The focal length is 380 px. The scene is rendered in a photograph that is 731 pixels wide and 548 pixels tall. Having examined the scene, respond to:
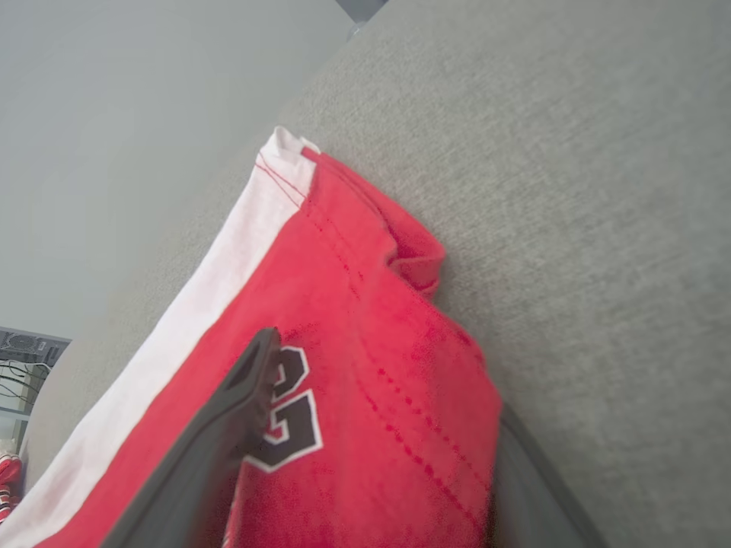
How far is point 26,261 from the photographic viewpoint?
2.195ft

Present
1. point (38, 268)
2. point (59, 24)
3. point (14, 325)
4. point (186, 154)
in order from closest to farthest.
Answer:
1. point (59, 24)
2. point (186, 154)
3. point (38, 268)
4. point (14, 325)

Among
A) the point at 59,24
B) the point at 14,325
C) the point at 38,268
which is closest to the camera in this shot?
the point at 59,24

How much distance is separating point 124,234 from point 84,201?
88 millimetres

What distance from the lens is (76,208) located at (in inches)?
23.25

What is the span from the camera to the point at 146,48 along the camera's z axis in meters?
0.426

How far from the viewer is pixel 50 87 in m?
0.438

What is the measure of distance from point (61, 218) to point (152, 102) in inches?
11.46

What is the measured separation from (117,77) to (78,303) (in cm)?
59.1

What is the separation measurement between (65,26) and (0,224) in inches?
15.18

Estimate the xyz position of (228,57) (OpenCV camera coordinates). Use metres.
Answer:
(-0.162, -0.255, 0.452)

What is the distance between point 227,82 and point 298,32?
4.19 inches

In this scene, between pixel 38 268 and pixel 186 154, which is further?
pixel 38 268

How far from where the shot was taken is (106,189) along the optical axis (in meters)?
0.574

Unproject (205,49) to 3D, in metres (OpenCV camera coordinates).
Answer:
(-0.184, -0.258, 0.439)

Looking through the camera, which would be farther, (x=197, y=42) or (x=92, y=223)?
(x=92, y=223)

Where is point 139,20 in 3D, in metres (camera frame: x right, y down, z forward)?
(-0.241, -0.271, 0.402)

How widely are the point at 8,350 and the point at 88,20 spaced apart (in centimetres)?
120.8

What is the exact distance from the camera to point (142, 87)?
0.460m

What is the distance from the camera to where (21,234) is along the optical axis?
612mm

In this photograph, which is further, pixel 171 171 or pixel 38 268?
pixel 38 268

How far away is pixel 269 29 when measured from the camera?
434 mm

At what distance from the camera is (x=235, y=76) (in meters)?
0.471
